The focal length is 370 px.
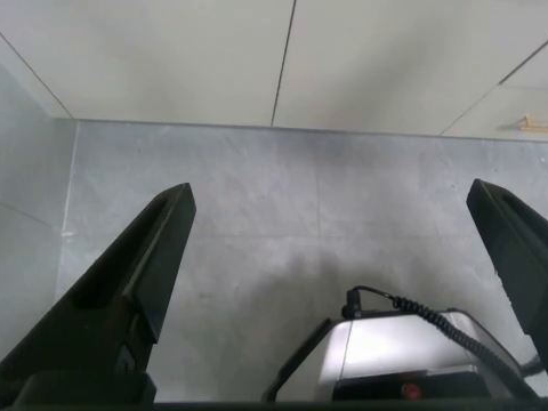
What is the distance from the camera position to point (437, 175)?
0.955 m

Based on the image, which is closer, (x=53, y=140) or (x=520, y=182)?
(x=53, y=140)

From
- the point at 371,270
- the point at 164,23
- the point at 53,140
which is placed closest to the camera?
the point at 164,23

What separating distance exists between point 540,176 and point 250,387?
96.7 centimetres

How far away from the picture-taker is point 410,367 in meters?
0.577

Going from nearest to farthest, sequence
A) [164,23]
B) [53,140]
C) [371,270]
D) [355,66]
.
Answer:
1. [164,23]
2. [355,66]
3. [53,140]
4. [371,270]

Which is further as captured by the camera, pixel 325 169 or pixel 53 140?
pixel 325 169

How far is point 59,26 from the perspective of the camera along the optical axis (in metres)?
0.537

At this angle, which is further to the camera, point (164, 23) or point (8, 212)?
point (8, 212)

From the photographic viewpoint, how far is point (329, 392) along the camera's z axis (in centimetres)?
56.2

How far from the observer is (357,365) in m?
0.572

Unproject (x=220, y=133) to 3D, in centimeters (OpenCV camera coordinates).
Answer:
(-12.7, -17.7, 92.5)

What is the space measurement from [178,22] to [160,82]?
0.156 m

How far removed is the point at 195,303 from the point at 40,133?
1.468ft

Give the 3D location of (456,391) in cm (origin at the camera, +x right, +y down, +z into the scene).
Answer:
(29.7, 30.3, 56.5)

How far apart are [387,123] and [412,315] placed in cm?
44.1

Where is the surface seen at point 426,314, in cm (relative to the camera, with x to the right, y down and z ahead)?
(25.4, 18.1, 58.8)

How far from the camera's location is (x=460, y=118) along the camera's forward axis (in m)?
0.797

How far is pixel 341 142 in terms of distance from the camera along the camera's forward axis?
952mm

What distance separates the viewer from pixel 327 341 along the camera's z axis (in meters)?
0.576

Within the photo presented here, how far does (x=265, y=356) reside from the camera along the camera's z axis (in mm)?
798

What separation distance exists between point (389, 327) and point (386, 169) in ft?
1.564

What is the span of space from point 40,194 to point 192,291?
350 millimetres
